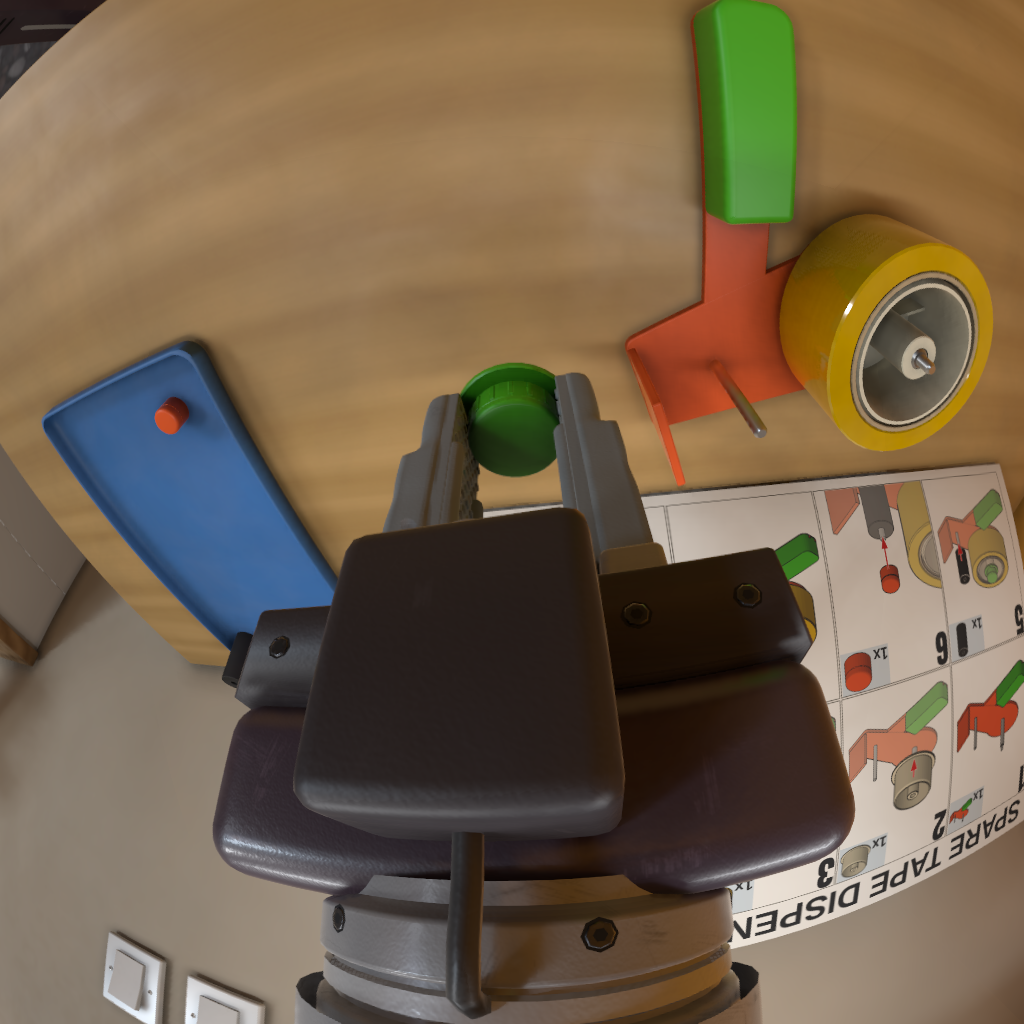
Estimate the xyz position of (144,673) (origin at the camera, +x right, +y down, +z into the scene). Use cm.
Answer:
(-47.8, 21.0, 46.8)

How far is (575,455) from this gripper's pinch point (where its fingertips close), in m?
0.05

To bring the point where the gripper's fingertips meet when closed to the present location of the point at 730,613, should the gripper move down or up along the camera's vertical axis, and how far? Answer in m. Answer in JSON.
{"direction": "down", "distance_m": 0.046}

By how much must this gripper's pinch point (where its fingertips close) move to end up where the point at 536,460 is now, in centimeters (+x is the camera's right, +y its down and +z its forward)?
(0.7, 1.4, -0.3)

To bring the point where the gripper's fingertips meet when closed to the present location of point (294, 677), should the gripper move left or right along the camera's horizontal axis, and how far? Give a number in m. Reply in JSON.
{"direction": "left", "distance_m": 0.037}

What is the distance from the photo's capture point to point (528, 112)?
140 millimetres

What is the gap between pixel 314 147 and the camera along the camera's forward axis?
0.476 ft

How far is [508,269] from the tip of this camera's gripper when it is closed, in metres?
0.08

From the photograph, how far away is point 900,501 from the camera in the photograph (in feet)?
0.82

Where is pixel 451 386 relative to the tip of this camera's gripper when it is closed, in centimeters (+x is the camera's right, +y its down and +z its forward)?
(-3.1, -3.2, 7.5)

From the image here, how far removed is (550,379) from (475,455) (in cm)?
3.4

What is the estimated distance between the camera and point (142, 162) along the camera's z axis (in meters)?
0.13

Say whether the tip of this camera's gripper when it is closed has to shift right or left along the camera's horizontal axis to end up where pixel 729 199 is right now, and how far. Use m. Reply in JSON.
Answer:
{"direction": "right", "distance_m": 0.080}

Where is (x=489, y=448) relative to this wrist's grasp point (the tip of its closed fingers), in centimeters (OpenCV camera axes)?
(-0.8, 1.1, -0.7)

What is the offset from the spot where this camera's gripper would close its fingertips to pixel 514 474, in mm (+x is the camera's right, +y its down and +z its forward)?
(0, 18, 1)

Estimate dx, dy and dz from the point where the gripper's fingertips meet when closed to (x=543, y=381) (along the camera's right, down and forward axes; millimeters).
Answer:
(9, -11, -9)

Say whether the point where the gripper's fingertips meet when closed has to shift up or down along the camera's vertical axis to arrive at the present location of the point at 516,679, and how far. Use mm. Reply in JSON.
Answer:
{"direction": "down", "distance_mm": 46}

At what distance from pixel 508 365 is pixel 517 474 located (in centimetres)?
3.6

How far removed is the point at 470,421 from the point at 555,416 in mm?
27

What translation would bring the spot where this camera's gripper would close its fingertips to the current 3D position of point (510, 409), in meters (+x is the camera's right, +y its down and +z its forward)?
(-0.001, 0.000, -0.016)
